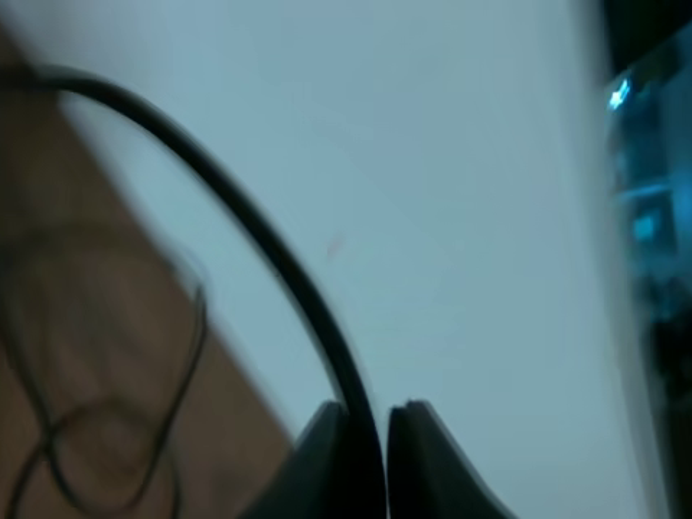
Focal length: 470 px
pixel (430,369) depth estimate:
0.440 metres
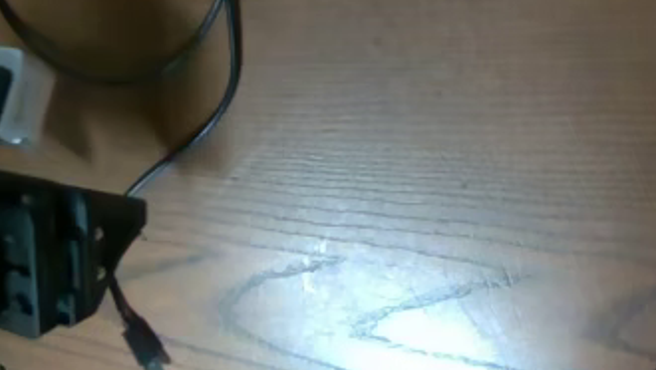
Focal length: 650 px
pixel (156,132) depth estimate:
0.409 metres
